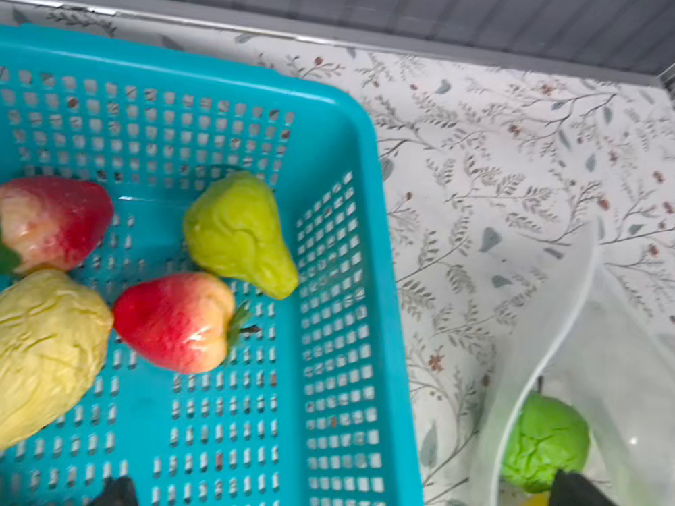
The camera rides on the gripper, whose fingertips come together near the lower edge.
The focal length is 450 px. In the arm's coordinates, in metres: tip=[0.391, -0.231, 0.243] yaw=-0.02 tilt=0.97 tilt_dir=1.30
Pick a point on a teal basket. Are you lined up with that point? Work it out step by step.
Teal basket: pixel (357, 131)
Where the gripper would land if it went straight down: (219, 492)
Offset right in the image ~ 0.052 m
Offset up in the image ~ 0.193 m
Image right, in the arm's axes = (cos(yaw), sin(yaw)) = (cos(-0.02), sin(-0.02)) = (1.000, -0.020)
Image up, in the arm's axes = (-sin(yaw), cos(yaw)) = (0.020, 1.000)
Move = offset right * image right + offset up * image up = 0.052 * (1.000, -0.020) + 0.193 * (0.020, 1.000) = (0.056, 0.192) m
Goal = tip + move = (0.391, -0.231) + (0.056, 0.192) = (0.447, -0.039) m
Length of the move = sqrt(0.056**2 + 0.192**2) = 0.200 m
Lined up (within 0.02 m)? 0.200 >= 0.02, so no
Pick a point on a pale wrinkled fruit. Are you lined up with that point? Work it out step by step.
Pale wrinkled fruit: pixel (33, 354)
Where the gripper would land if it went straight down: (219, 492)
Offset right in the image ~ -0.103 m
Offset up in the image ~ 0.059 m
Image right, in the arm's axes = (cos(yaw), sin(yaw)) = (cos(-0.02), sin(-0.02)) = (1.000, -0.020)
Image up, in the arm's axes = (-sin(yaw), cos(yaw)) = (0.020, 1.000)
Move = offset right * image right + offset up * image up = -0.103 * (1.000, -0.020) + 0.059 * (0.020, 1.000) = (-0.102, 0.061) m
Goal = tip + move = (0.391, -0.231) + (-0.102, 0.061) = (0.289, -0.170) m
Length of the move = sqrt((-0.102)**2 + 0.061**2) = 0.119 m
Lined up (within 0.02 m)? 0.119 >= 0.02, so no
